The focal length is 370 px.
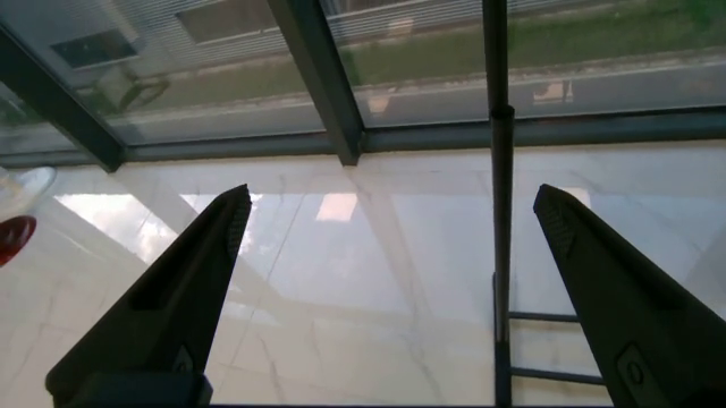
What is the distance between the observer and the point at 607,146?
1.165 metres

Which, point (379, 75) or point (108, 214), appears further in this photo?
point (108, 214)

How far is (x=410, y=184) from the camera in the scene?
1.289 metres

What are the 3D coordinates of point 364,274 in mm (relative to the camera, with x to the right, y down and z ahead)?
(7, 205, 1136)

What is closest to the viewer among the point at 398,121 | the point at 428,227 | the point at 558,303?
the point at 558,303

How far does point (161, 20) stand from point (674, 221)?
1660 mm

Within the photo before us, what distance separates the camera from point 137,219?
1624mm

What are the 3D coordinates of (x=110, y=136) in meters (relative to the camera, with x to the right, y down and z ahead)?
(-1.288, -0.364, 1.895)

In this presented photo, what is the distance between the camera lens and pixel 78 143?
5.876 feet

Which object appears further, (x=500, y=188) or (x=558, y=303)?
(x=558, y=303)

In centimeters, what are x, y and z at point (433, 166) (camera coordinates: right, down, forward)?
(24.9, -14.4, 130.2)

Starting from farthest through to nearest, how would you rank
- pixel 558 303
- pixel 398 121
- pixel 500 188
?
pixel 398 121 > pixel 558 303 > pixel 500 188

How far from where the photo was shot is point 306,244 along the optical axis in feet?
4.159

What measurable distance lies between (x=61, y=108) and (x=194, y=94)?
2.378 feet

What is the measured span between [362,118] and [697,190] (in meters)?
1.040

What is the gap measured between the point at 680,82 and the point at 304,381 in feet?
4.462

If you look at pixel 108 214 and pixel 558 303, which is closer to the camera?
pixel 558 303

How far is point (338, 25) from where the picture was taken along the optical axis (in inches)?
44.77

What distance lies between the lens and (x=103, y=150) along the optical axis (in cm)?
188.3

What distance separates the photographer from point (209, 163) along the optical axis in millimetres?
1704

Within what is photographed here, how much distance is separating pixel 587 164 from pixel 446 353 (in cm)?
71.6

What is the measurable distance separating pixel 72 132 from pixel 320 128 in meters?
1.232

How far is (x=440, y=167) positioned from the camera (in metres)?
1.290
